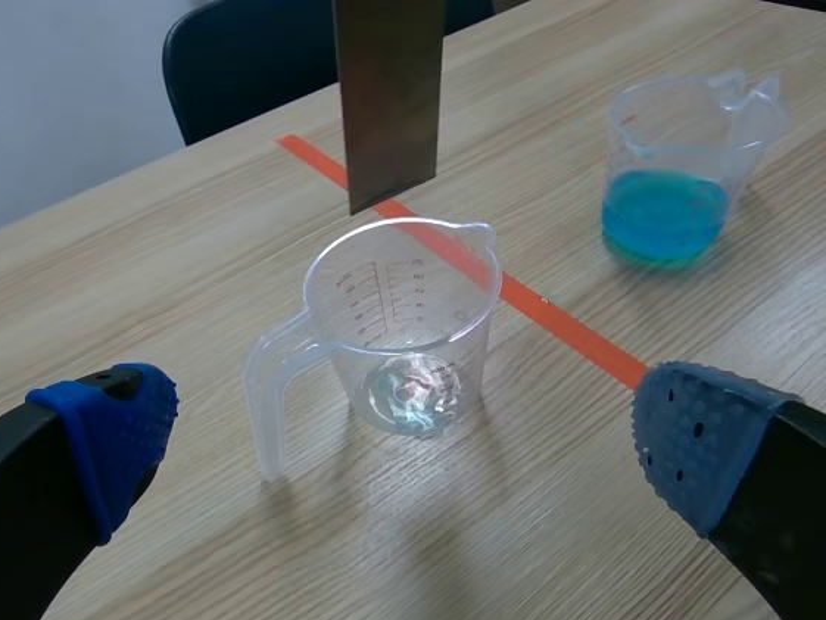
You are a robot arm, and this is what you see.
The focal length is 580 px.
Question: If this photo were rotated 180 degrees, which side would the blue-liquid cup be on, left or right?
Answer: Left.

Question: Which side of the blue liquid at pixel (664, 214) do I nudge, left or right, so it ends up closer to the middle of the image?
Answer: Right.

